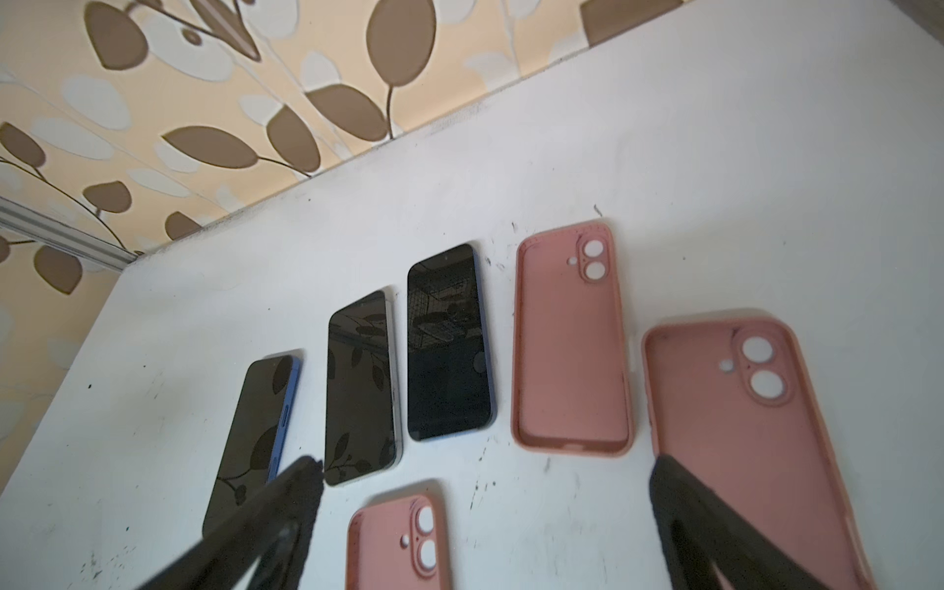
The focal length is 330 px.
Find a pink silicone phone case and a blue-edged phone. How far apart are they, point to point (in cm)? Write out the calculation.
Pink silicone phone case: pixel (752, 443), depth: about 16.8 cm
Blue-edged phone: pixel (450, 392), depth: about 24.6 cm
Gap in the image plane: about 16.1 cm
Depth gap = 24.6 - 16.8 = 7.8 cm
Total distance = sqrt(gap in the image plane^2 + depth gap^2) = sqrt(16.1^2 + 7.8^2) = 17.9 cm
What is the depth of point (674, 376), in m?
0.19
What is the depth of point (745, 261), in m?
0.21
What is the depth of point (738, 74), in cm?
26.5
